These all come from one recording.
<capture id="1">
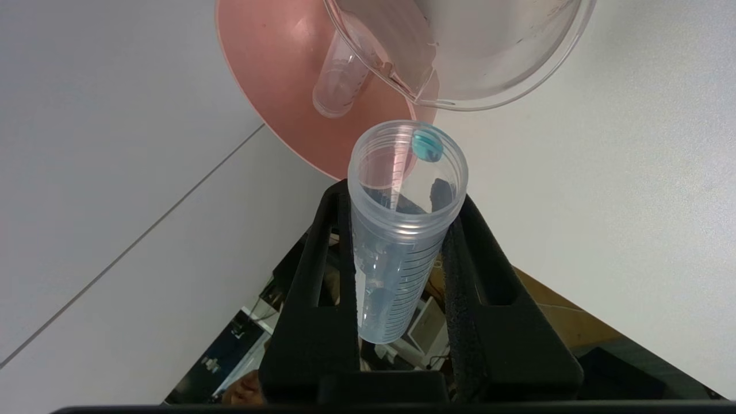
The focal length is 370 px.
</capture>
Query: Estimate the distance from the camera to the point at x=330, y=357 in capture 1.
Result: 69 mm
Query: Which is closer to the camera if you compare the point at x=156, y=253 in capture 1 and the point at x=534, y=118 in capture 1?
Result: the point at x=534, y=118 in capture 1
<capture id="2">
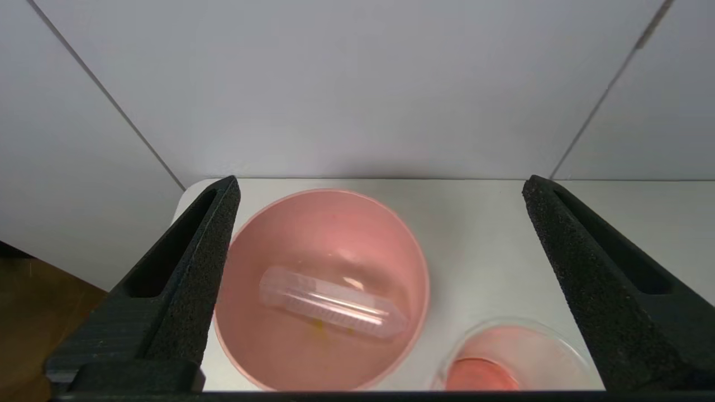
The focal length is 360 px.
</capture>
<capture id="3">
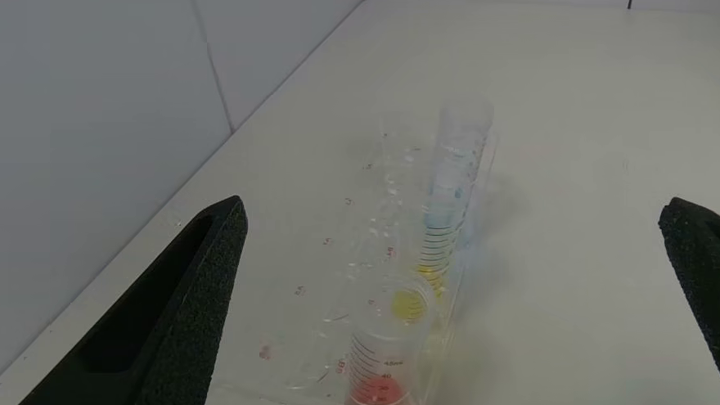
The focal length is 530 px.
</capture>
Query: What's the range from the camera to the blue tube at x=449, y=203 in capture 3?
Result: 315 mm
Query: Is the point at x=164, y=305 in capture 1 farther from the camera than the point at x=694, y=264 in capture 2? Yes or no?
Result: yes
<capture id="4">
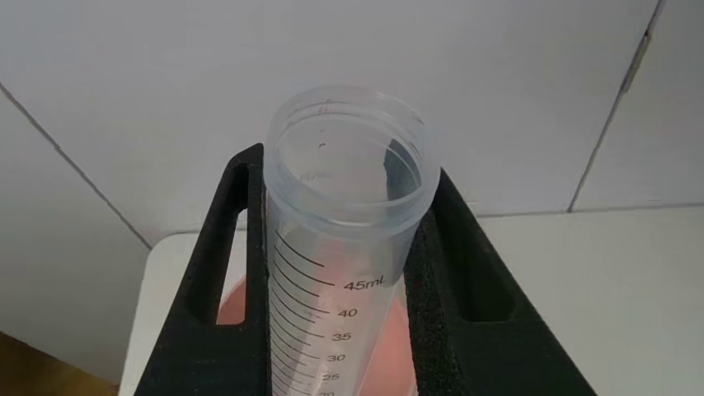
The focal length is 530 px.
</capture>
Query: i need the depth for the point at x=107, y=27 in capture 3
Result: 390 mm
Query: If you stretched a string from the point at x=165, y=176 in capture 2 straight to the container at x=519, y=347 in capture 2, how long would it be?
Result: 379 mm
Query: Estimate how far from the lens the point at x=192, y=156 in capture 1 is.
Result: 371 mm
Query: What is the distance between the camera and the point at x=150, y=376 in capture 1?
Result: 554 mm
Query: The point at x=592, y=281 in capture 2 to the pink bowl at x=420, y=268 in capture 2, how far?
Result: 170 mm
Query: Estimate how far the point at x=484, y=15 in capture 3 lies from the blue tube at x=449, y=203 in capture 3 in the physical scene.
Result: 502 mm
